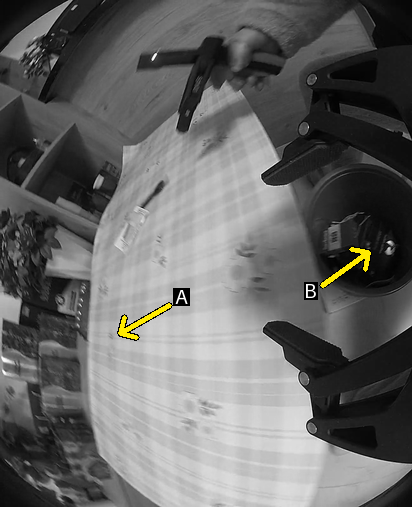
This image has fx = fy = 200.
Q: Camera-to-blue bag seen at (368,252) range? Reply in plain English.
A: Looks like 0.32 m.
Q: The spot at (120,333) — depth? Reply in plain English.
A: Approximately 0.32 m.
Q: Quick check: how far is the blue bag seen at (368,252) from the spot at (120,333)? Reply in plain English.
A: 0.53 m
